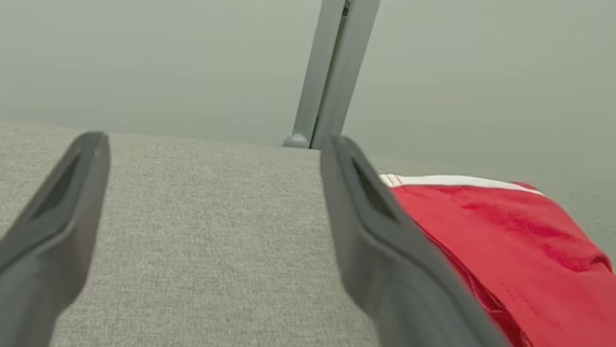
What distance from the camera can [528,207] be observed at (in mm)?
366

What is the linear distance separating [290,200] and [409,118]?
479 millimetres

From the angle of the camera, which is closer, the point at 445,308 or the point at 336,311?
the point at 445,308

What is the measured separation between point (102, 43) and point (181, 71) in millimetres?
117

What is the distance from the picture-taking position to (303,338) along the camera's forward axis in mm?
288

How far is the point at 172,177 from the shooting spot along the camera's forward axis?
0.393 metres

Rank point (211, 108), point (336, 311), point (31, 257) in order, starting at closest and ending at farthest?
point (31, 257) → point (336, 311) → point (211, 108)

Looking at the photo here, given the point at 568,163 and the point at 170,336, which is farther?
the point at 568,163

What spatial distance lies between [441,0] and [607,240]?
0.412 m

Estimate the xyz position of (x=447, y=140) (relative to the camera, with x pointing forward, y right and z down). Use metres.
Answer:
(0.874, 0.212, -0.054)

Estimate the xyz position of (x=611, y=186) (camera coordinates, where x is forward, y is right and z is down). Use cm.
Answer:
(58.0, 29.1, 1.1)

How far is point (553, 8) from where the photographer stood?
2.595ft

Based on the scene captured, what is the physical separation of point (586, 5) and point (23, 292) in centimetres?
88.4

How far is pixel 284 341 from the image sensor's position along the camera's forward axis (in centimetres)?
28.3

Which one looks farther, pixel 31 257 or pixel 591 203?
pixel 591 203

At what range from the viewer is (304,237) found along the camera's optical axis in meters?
0.363

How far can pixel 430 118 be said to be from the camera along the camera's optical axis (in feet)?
2.777

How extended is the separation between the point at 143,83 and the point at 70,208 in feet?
2.243

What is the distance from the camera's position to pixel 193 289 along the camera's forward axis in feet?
0.971

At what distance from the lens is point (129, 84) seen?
0.715m

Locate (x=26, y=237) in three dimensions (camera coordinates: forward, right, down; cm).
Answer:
(7.2, -4.1, 1.0)

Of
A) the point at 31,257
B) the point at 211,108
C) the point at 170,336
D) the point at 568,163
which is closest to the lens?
the point at 31,257

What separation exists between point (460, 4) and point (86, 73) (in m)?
0.530
